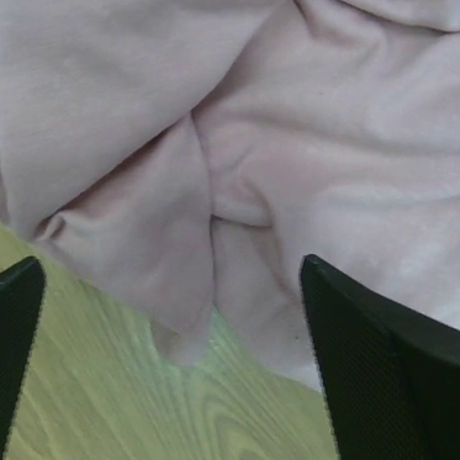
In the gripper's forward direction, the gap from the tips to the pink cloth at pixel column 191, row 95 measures 1.4 inches.
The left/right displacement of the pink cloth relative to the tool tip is 0.3 inches to the right.
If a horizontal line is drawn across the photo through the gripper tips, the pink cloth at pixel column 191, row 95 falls above it.
